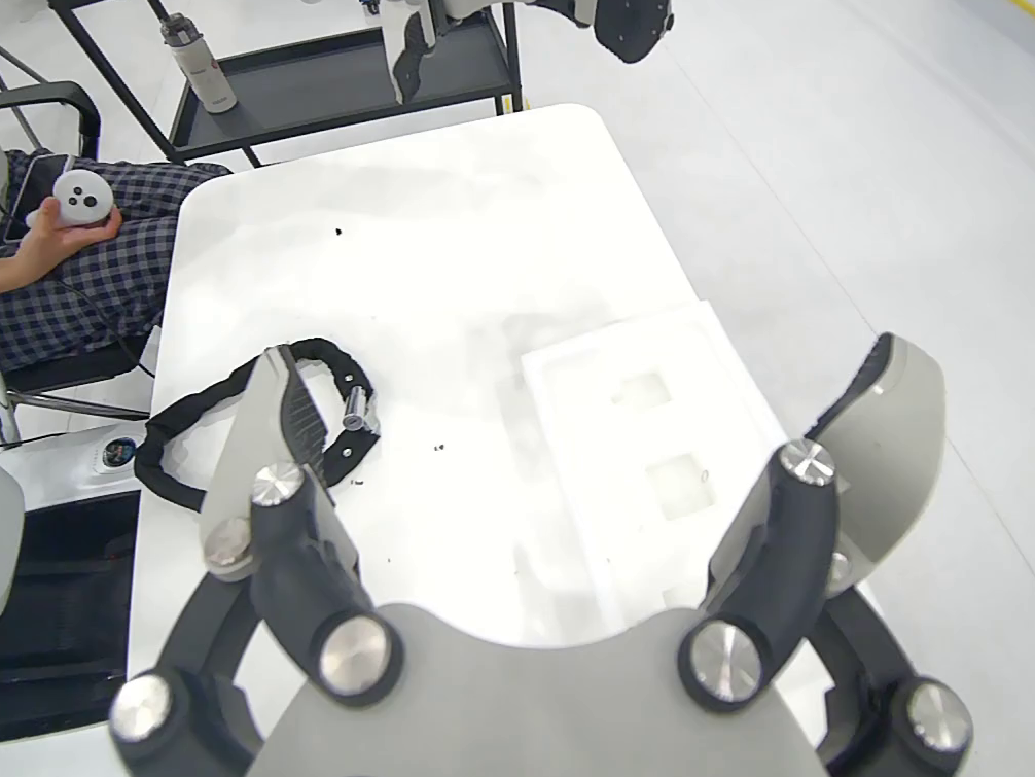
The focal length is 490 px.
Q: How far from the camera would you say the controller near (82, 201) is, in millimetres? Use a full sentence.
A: From the lens, the controller near (82, 201) is about 623 mm away.
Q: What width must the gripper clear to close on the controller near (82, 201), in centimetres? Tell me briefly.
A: Measured across, the controller near (82, 201) comes to 6.4 cm.
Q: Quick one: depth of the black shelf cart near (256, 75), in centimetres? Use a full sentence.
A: Seen from the camera, the black shelf cart near (256, 75) lies at a depth of 109.4 cm.
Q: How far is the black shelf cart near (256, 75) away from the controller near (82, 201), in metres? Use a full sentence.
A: The distance from the black shelf cart near (256, 75) to the controller near (82, 201) is 0.624 m.
